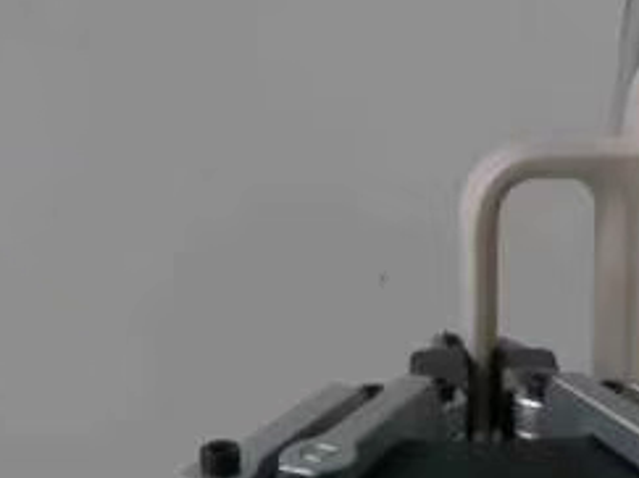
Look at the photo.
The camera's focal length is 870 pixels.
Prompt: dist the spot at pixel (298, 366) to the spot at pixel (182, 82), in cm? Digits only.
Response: 17.8

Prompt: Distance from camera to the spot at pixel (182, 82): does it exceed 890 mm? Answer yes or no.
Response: No

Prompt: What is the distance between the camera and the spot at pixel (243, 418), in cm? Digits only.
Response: 53.7

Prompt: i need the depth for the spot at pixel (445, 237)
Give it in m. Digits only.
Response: 0.499

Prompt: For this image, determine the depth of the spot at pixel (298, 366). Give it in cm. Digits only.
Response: 52.7

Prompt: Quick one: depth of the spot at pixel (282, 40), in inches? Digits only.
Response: 18.9

